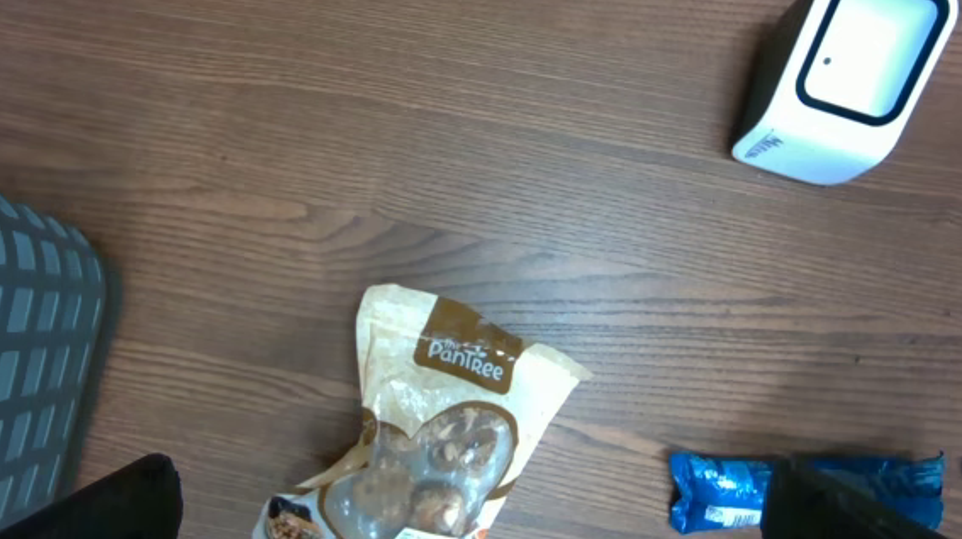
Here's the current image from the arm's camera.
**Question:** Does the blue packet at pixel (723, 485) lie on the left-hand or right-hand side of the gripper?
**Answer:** Should be right.

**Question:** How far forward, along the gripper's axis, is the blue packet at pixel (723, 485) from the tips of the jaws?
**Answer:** Something like 21.6 centimetres.

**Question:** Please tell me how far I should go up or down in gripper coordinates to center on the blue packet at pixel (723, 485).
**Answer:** Go 21.8 centimetres down.

